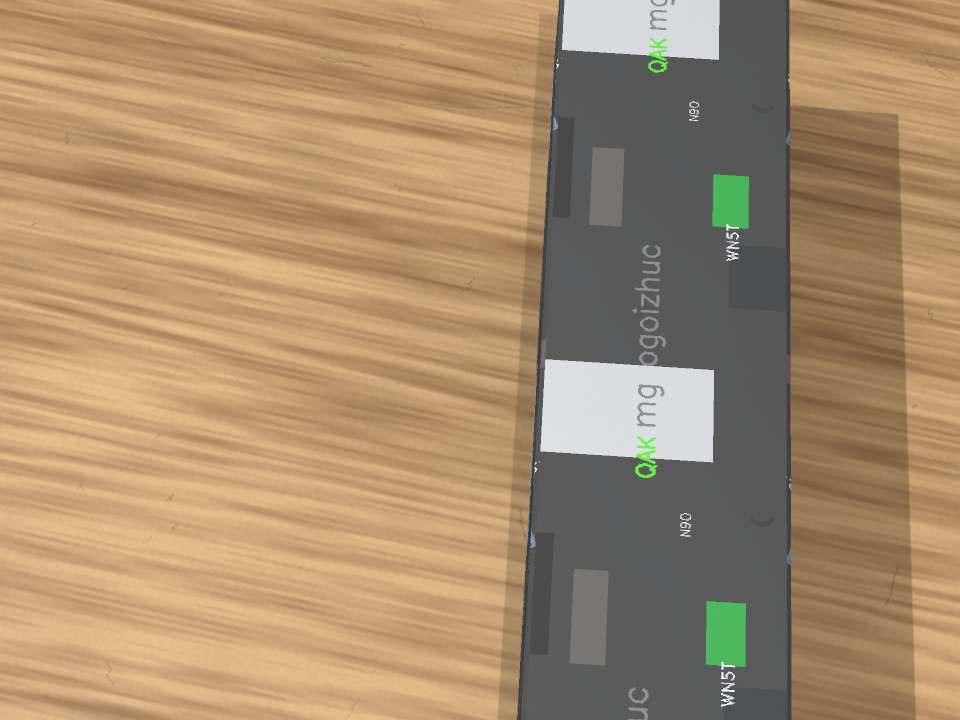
(1) Can you tell how far point (43,48) is from the camera (m)? Roughly is fine.
Solution: 0.55 m
(2) Can you tell how far point (612,682) is from the camera (m)? Roughly is fine.
Solution: 0.43 m
(3) Can you tell how far point (511,47) is from the camera (m)? Roughly is fine.
Solution: 0.55 m
(4) Can you tell how far point (777,319) is from the camera (m)? Roughly is fine.
Solution: 0.47 m
(5) Can you tell how far point (751,613) is from the camera (m)? Roughly is fine.
Solution: 0.44 m
(6) Can you tell how far point (505,638) is from the camera (m)? Roughly is fine.
Solution: 0.48 m
(7) Checking: how far is point (531,690) from my camera right now (m)? Roughly is fine.
Solution: 0.43 m
